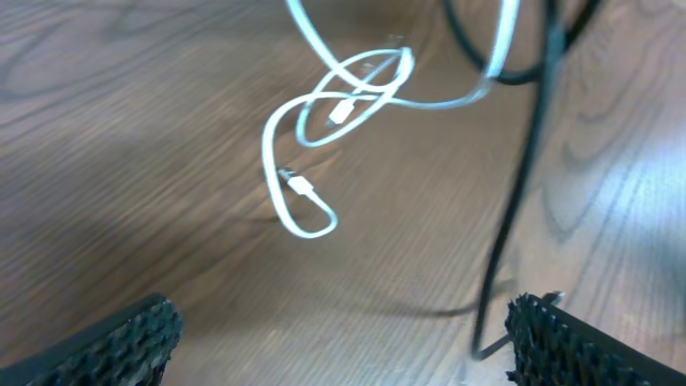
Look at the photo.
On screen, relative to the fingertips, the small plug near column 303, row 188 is higher.
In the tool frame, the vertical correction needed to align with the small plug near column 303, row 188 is 57 millimetres down.
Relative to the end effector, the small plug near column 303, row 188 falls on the left.
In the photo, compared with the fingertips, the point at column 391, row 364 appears lower.
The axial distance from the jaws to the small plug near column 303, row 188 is 202 millimetres.
